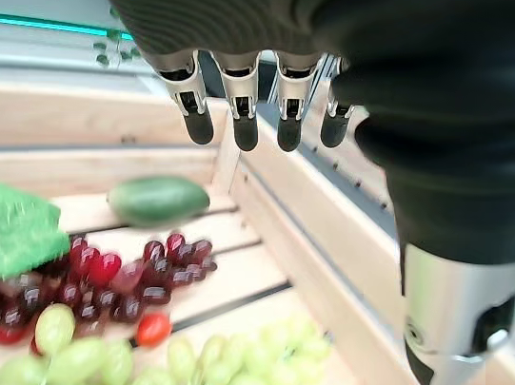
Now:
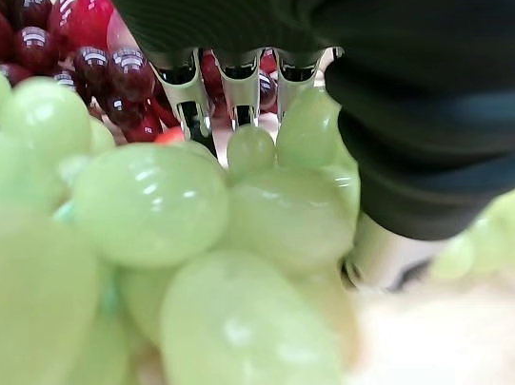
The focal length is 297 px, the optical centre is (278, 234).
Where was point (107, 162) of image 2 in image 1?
out of view
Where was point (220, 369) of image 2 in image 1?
out of view
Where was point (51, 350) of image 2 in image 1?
out of view
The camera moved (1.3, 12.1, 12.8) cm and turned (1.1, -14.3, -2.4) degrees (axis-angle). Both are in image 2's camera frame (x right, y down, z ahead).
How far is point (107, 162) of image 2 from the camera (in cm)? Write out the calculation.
Match in image 1: out of view, so can't triangulate
Estimated depth: about 7.6 cm
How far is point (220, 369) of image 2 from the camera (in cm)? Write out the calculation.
Match in image 1: out of view, so can't triangulate
Estimated depth: about 6.4 cm
